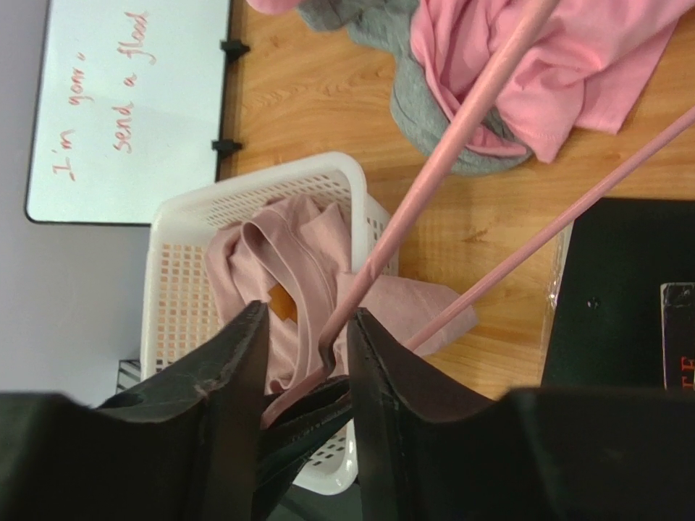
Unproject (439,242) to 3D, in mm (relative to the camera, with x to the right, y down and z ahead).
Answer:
(80, -16, 423)

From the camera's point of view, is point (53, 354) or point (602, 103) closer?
point (602, 103)

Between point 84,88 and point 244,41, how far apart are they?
248 mm

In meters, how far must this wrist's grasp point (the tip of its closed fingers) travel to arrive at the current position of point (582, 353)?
0.251

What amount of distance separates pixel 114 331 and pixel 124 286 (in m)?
0.083

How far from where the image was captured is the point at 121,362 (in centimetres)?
82.1

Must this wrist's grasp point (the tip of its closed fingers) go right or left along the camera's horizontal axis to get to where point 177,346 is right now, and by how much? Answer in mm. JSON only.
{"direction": "left", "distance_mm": 199}

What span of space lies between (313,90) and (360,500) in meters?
0.527

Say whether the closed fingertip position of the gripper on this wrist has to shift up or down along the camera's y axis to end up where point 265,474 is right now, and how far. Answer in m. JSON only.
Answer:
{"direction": "down", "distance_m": 0.053}

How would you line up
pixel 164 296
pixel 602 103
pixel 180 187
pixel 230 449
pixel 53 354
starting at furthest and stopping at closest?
pixel 53 354 → pixel 180 187 → pixel 164 296 → pixel 602 103 → pixel 230 449

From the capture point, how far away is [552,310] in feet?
1.162

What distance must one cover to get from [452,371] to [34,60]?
2.550 ft

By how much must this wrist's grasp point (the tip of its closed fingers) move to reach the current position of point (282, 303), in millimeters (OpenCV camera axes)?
(-43, 20, 251)

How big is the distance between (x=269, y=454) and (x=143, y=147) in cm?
60.4

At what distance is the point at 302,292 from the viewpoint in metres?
0.384

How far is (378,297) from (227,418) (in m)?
0.247

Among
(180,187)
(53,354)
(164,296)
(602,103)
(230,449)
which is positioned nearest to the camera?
(230,449)

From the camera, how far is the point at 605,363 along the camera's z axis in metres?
0.318

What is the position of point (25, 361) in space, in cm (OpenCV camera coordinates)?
(-52.1, 16.4, 70.8)

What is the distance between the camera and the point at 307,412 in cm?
15.4

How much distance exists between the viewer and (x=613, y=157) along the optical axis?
33.9 cm

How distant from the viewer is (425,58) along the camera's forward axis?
33.1cm

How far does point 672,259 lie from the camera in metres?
0.305

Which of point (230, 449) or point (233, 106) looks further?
point (233, 106)

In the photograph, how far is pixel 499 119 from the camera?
377 millimetres

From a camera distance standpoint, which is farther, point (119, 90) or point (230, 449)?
point (119, 90)

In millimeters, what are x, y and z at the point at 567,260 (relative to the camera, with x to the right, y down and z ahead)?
(154, 0, 343)
